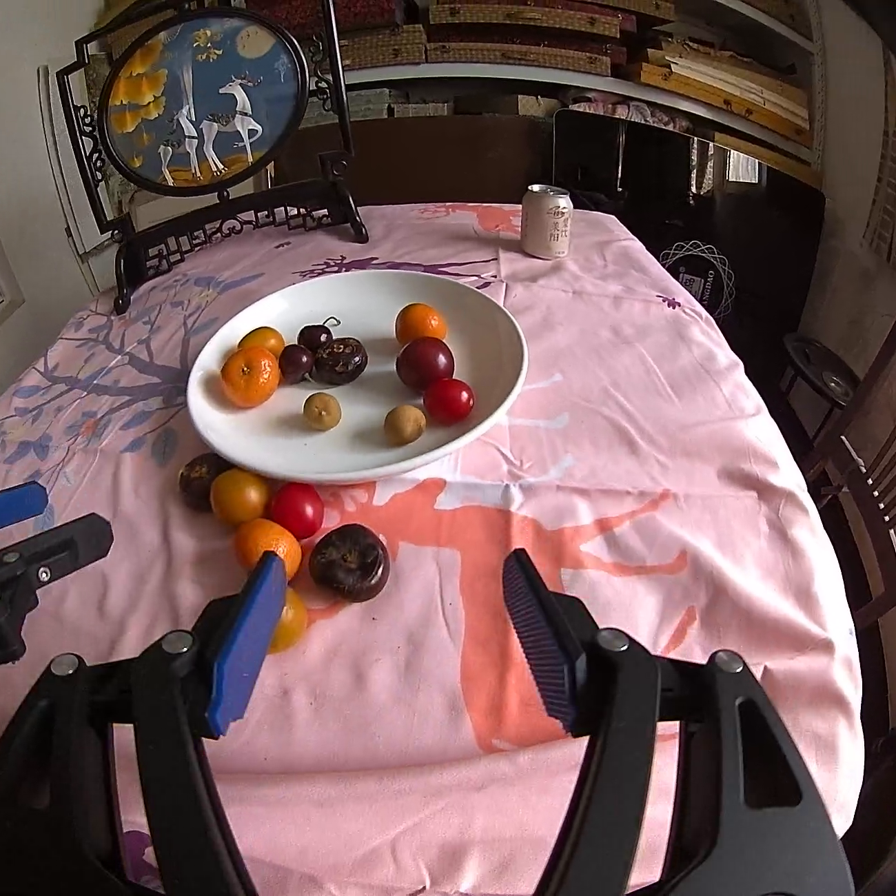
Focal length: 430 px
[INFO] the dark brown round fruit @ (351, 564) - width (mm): 40
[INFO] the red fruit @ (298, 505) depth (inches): 9
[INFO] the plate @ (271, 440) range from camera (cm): 28
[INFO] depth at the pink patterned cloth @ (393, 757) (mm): 152
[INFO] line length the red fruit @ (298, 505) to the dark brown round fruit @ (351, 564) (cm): 5
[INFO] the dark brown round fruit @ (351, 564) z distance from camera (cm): 20
